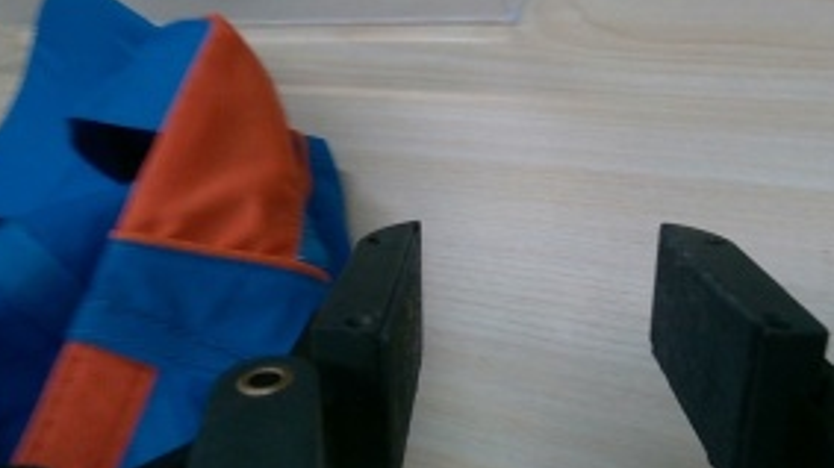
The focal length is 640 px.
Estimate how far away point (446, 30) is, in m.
0.224
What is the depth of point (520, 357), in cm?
15.2
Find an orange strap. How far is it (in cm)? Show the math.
Location: (83, 422)
Opposite edges: (42, 401), (128, 439)
Apparent size = √((128 - 42)² + (439 - 401)²) = 94 px
True size ≈ 1.4 cm
Depth = focal length · true size / apparent size = 640 · 1.4 / 94 = 9.5 cm
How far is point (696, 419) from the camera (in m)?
0.086
